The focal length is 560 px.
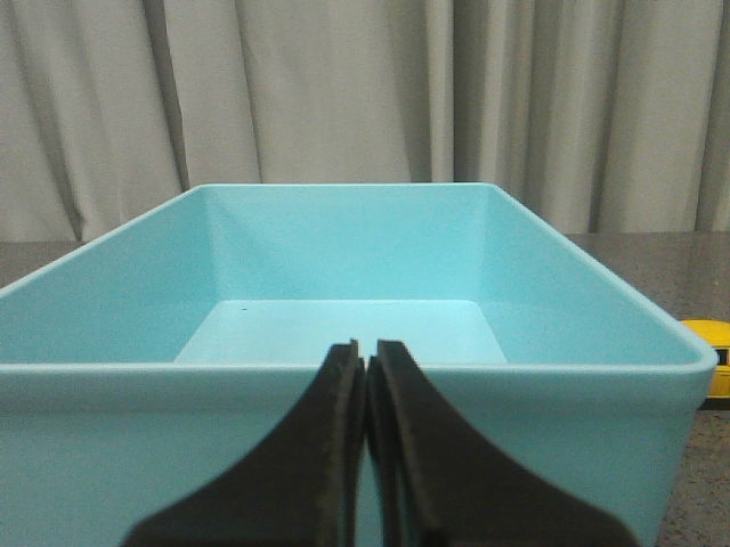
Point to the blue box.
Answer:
(251, 450)

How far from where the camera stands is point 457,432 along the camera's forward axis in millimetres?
82

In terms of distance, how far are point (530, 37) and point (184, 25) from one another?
1.293 feet

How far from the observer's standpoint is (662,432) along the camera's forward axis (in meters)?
0.16

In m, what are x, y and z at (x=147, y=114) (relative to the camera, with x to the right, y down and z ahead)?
(-0.245, -0.150, 0.632)

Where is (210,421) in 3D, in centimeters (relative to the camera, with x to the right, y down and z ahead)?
(-4.4, 4.9, 16.0)

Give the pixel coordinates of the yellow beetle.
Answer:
[707, 331]

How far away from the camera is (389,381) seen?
102 millimetres

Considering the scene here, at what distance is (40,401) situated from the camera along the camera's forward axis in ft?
0.52

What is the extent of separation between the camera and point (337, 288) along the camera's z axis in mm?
467

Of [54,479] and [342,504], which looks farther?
[54,479]

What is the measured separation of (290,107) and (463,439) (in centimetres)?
61.1

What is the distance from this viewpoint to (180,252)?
0.38 m

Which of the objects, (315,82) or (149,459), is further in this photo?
(315,82)

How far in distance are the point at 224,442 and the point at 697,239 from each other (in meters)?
0.66

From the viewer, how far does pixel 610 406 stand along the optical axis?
0.15 meters

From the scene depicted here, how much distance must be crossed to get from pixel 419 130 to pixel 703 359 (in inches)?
21.70

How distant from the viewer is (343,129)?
25.64 inches

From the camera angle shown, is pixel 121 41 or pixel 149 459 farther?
pixel 121 41
